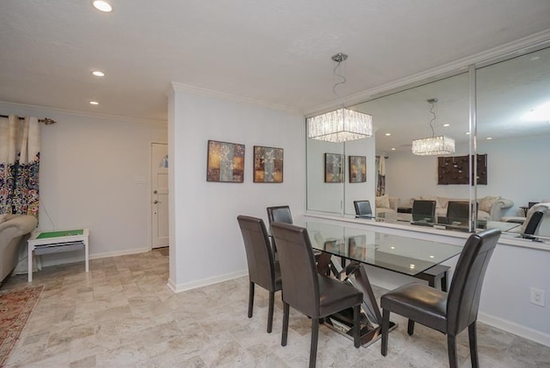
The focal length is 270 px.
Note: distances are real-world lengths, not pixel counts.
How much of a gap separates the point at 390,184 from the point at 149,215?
411 cm

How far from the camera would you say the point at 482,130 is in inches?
99.0

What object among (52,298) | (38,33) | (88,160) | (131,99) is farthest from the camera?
(88,160)

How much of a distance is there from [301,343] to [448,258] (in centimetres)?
132

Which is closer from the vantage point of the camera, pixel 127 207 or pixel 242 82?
pixel 242 82

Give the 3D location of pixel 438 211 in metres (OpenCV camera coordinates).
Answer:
(1.76, 0.30, 2.89)

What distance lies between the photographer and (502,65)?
7.82ft

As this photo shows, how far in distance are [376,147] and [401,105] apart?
590mm

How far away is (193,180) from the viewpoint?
3.29 metres

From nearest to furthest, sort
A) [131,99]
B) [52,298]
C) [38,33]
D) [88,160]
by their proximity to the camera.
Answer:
[38,33] → [52,298] → [131,99] → [88,160]

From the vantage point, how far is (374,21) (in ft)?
6.33

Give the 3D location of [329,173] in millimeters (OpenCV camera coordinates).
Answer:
(839, -154, 4124)

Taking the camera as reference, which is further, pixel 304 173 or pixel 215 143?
pixel 304 173

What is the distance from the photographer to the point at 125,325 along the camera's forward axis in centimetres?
240

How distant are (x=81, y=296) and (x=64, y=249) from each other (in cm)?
107

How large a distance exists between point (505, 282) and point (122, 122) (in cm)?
552

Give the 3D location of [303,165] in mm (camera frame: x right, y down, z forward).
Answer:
(467, -308, 4408)

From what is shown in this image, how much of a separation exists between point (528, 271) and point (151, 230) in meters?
5.17

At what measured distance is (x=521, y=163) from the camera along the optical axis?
2.40 metres

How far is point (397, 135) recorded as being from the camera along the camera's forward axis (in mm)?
3408

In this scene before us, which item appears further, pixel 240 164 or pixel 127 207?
pixel 127 207

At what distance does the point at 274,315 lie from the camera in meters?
2.57

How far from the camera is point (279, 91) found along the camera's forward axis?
3.42 meters
